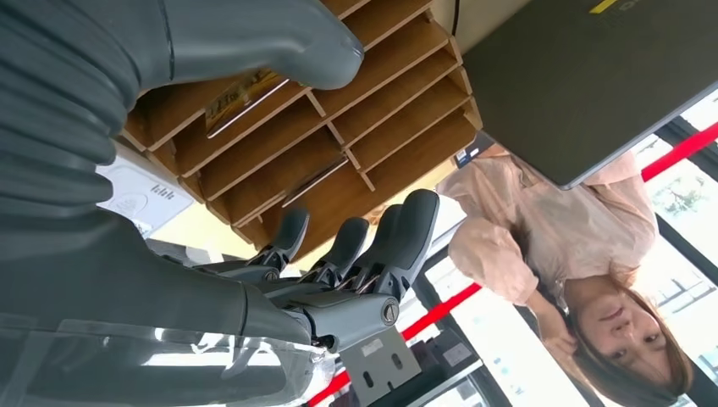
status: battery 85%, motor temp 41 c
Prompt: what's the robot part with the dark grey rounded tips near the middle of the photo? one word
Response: hand

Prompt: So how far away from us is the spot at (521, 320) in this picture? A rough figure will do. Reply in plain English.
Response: Estimated at 3.16 meters.

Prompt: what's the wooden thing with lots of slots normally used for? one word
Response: storage

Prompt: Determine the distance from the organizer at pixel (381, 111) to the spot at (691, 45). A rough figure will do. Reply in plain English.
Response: I get 0.20 meters.

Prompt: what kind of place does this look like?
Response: indoors, by big windows

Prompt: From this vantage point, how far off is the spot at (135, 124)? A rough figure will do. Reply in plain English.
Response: Approximately 0.22 meters.

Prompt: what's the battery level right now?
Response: the battery is at 85%.

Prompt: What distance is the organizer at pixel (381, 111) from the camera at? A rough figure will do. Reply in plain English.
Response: Depth: 0.26 meters.

